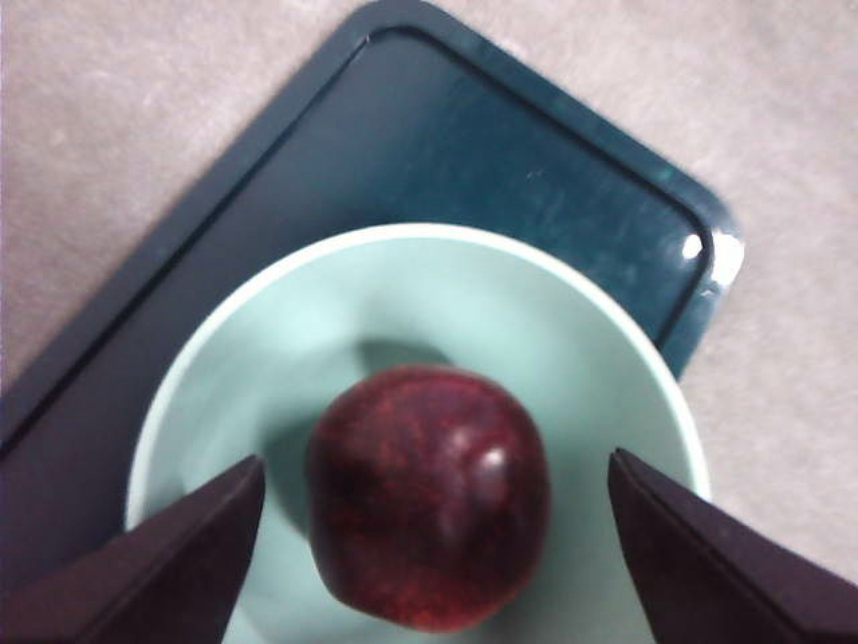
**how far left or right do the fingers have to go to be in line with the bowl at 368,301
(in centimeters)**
2.0 centimeters to the left

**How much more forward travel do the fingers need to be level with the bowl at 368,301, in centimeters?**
roughly 4.8 centimeters

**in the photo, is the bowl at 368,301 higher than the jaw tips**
yes

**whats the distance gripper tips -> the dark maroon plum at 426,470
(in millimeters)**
roughly 3 millimeters

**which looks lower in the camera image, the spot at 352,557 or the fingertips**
the spot at 352,557

